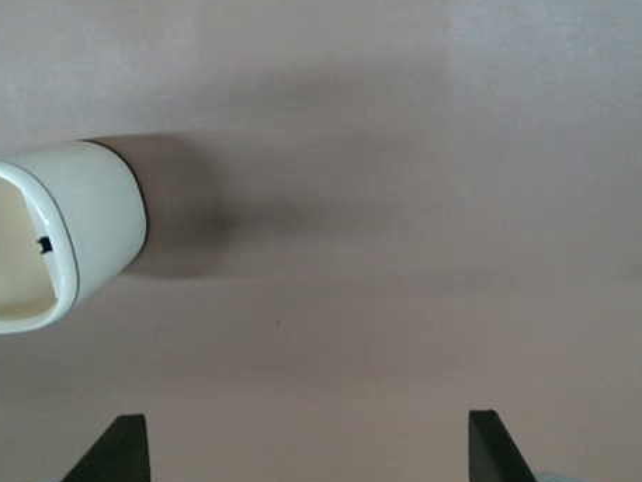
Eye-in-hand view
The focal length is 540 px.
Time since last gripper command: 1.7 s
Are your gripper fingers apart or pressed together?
They are apart, with a wide gap between them.
Compare the depth of the bin at x=47, y=233 and the spot at x=343, y=411. Which is farther?
spot at x=343, y=411
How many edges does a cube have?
Twelve edges
As seen in the photo, which lies farther from the camera: the spot at x=571, y=184 or the spot at x=283, y=439?
spot at x=283, y=439
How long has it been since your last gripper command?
1.7 seconds
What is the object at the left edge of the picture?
A white open-topped container
Along the viewing direction, how far away is the spot at x=454, y=28 in cm?
41.0
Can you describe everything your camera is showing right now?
I see a plain, pale greyish-beige surface with soft shadows across it. A white, rounded object is partly cut off by the frame on one side, and two dark gripper fingers poke in from the bottom. There is also a sliver of something pale blue-grey in the bottom right corner.
